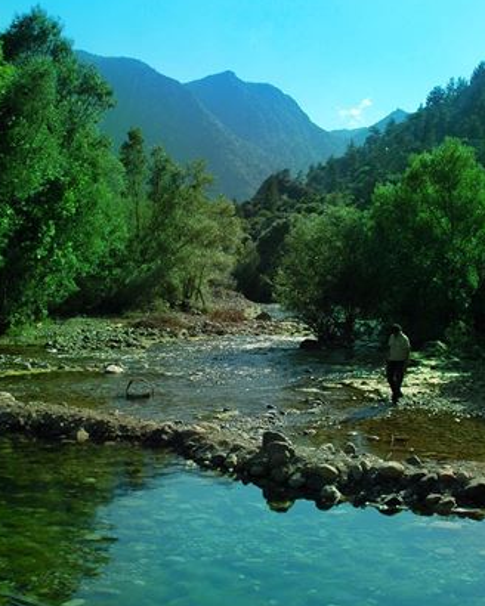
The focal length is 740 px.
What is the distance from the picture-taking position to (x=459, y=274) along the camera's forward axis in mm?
40494

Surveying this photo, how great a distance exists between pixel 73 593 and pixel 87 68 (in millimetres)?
44370

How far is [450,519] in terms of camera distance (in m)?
12.0

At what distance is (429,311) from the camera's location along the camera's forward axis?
40425 millimetres

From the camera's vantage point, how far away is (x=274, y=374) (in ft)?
95.4

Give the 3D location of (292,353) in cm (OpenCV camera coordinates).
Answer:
(248, 256, 3687)

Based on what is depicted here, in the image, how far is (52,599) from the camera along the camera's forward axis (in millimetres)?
8519

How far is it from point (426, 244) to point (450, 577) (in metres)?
33.1

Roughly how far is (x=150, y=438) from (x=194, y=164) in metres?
55.3

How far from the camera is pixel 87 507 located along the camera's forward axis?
1204 cm

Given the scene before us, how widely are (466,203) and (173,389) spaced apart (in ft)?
78.6

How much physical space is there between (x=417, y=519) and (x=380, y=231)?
31.6 m

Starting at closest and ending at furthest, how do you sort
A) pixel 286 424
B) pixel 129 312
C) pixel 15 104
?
pixel 286 424 → pixel 15 104 → pixel 129 312

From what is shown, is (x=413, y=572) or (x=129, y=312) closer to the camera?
(x=413, y=572)

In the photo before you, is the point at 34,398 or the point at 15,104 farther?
the point at 15,104

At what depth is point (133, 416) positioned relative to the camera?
19614 mm

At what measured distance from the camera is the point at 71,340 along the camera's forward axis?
37.2m

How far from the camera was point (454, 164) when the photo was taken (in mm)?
41821

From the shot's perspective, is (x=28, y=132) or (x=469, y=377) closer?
(x=469, y=377)

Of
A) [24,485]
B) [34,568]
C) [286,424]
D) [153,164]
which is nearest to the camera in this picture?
[34,568]

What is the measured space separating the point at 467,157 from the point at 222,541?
118 feet

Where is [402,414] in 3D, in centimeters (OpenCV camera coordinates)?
(460, 320, 2114)

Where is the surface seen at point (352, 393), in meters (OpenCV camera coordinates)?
(3.70, 3.05, 24.73)
